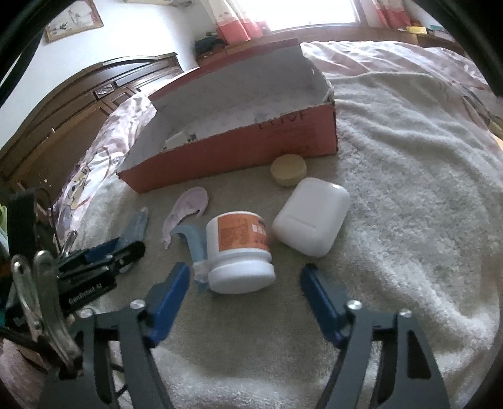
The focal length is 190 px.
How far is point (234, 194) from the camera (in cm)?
18.0
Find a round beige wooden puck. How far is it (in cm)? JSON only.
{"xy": [289, 169], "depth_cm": 15.6}
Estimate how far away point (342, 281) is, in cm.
10.5
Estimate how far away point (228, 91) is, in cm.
26.6
